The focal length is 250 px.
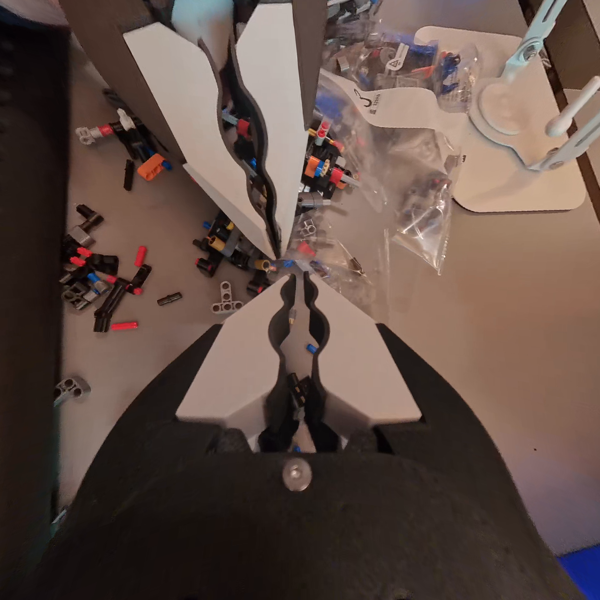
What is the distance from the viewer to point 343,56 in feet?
0.776

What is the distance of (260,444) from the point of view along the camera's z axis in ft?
0.574

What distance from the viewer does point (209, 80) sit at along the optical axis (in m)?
0.098

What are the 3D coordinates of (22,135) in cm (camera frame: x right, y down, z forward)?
(-18.9, -11.2, 17.1)

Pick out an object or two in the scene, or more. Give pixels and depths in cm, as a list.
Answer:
- grey T-shaped beam (226, 300): 18.6 cm
- pale stand (506, 113): 26.5 cm
- partly built black assembly (324, 168): 19.7 cm

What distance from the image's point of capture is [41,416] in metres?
0.149

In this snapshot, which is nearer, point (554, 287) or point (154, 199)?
point (154, 199)

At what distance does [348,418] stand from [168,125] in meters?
0.126

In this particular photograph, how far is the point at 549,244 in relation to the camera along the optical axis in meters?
0.256

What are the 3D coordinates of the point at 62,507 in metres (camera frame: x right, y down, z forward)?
(-0.142, 0.125, 0.151)

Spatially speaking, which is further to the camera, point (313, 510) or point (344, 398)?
point (344, 398)

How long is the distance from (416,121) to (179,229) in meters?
0.211

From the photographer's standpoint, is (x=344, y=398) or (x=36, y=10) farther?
(x=36, y=10)

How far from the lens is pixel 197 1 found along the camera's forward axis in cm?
9.7

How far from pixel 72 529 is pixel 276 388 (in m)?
0.046

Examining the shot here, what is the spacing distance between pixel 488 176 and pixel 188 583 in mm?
347

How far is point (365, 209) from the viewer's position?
229 millimetres

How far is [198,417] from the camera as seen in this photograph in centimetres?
6.4
